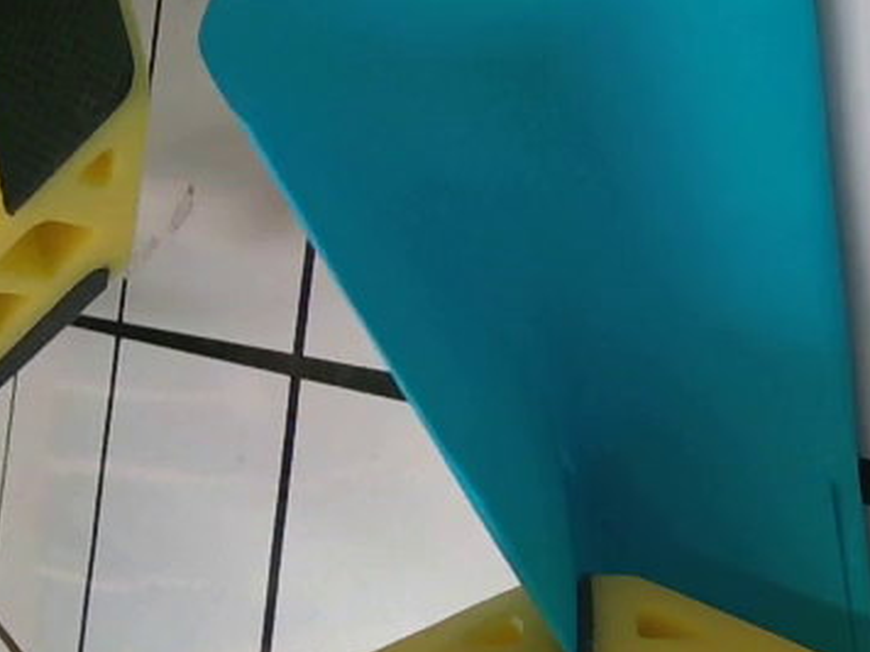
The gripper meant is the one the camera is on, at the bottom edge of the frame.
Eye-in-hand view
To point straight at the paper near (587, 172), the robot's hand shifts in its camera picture up.
